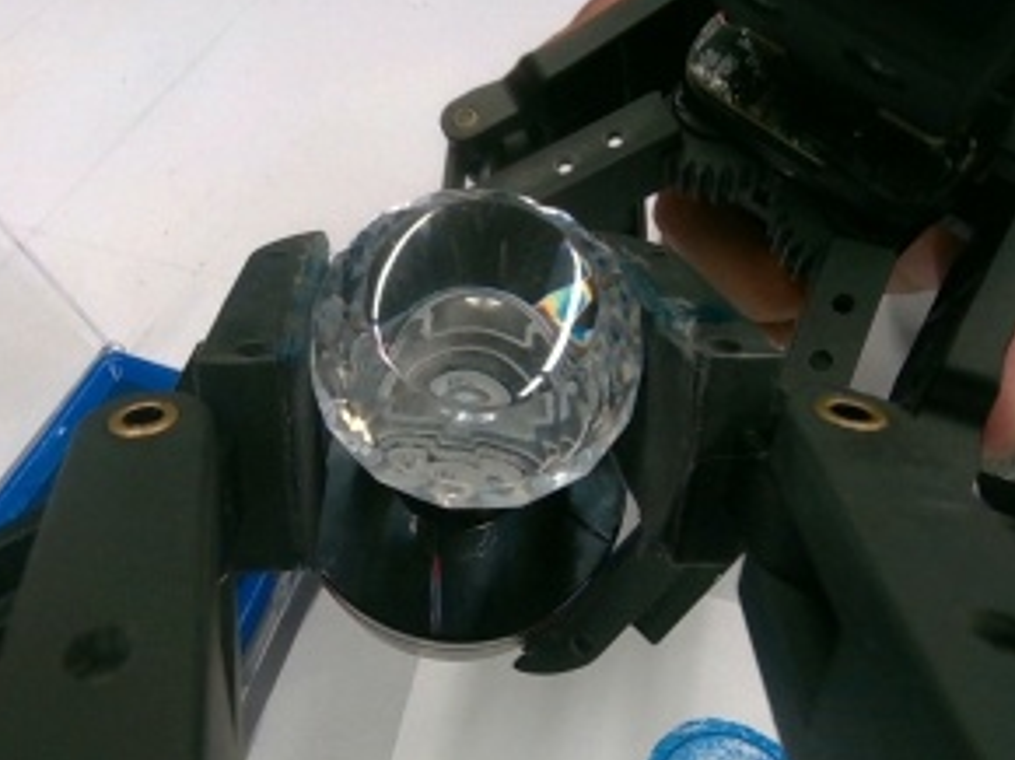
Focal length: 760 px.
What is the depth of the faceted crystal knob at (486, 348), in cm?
8.7
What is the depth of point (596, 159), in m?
0.144
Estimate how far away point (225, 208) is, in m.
0.310
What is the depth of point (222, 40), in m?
0.395
